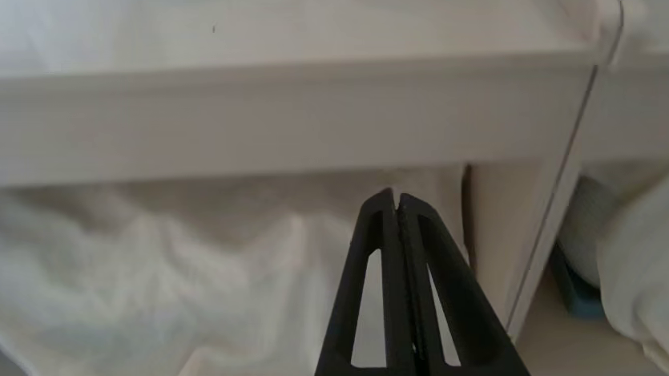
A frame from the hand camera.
Prompt: Distance of the counter located at <239, 34> from the lens?
(a) 183 millimetres (b) 396 millimetres (c) 855 millimetres
Response: (b) 396 millimetres

Prompt: Distance of the point at <388, 16> from the lens?
(a) 572 millimetres (b) 803 millimetres (c) 407 millimetres (d) 1127 millimetres
Response: (c) 407 millimetres

Prompt: Distance of the point at <198, 119> from the lens?
(a) 607 millimetres (b) 392 millimetres (c) 164 millimetres (d) 254 millimetres
Response: (b) 392 millimetres

Prompt: Distance of the point at <533, 62> from the lens?
(a) 548 millimetres (b) 1247 millimetres (c) 363 millimetres (d) 826 millimetres
Response: (c) 363 millimetres

Prompt: Distance of the point at <449, 116> from the lens?
(a) 87 millimetres (b) 841 millimetres (c) 186 millimetres (d) 395 millimetres
Response: (d) 395 millimetres

Prompt: Distance of the point at <437, 63> from the lens?
(a) 363 millimetres (b) 230 millimetres
Response: (a) 363 millimetres

Prompt: For my depth test, please say which of the point at <79, 256> and the point at <661, 5> is the farther object.
(a) the point at <661, 5> (b) the point at <79, 256>
Response: (b) the point at <79, 256>

Prompt: What's the straight distance from the counter located at <239, 34> over to the point at <388, 16>?
(a) 114 millimetres (b) 69 millimetres (c) 42 millimetres (d) 26 millimetres
Response: (a) 114 millimetres

